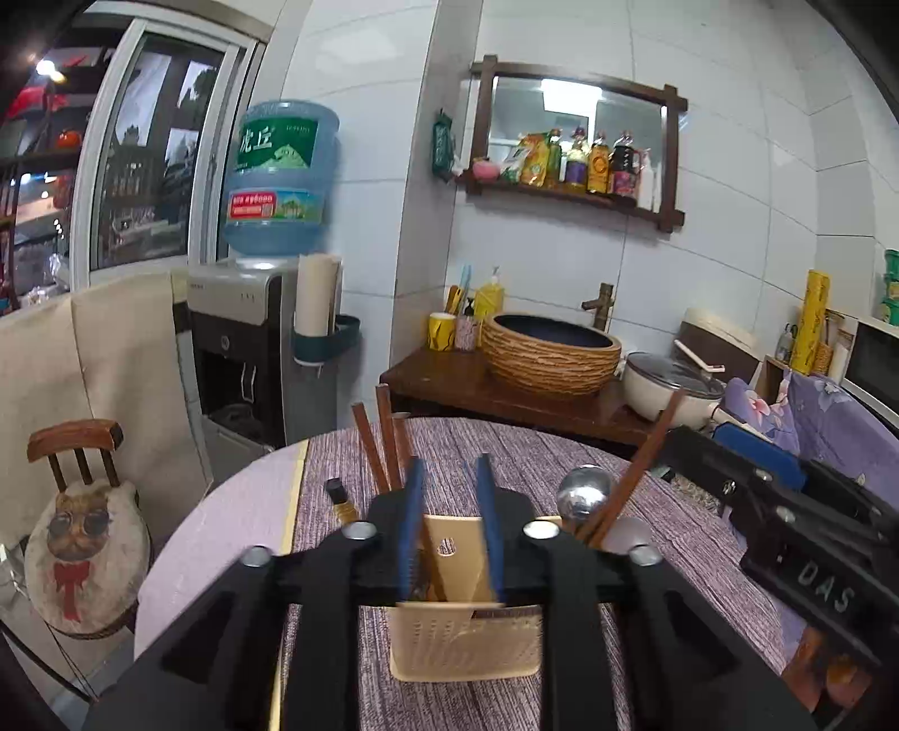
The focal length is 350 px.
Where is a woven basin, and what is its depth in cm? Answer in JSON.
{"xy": [538, 353], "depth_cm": 74.8}
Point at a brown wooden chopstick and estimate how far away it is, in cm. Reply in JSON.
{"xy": [600, 521], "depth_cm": 19.4}
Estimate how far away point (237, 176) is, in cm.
57.4
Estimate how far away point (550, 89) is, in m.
0.853
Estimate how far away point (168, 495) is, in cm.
69.0
